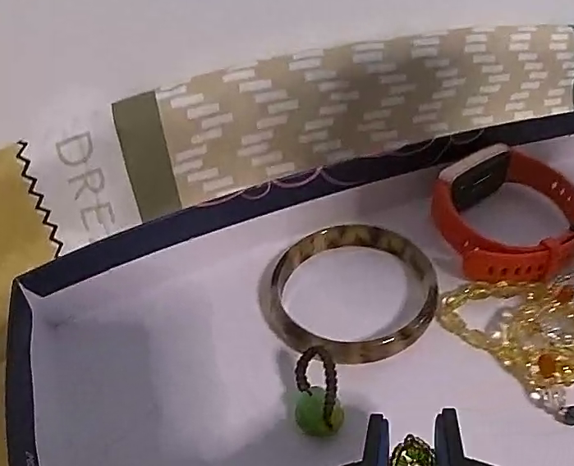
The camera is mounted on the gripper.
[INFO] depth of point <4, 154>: 8.9 inches
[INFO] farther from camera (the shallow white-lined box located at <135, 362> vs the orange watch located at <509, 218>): the orange watch
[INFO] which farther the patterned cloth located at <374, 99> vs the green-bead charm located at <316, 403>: the patterned cloth
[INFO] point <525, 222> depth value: 8.1 inches
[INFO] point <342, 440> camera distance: 5.7 inches
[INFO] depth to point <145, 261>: 7.6 inches
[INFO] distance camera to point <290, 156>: 10.7 inches
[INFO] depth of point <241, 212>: 7.7 inches
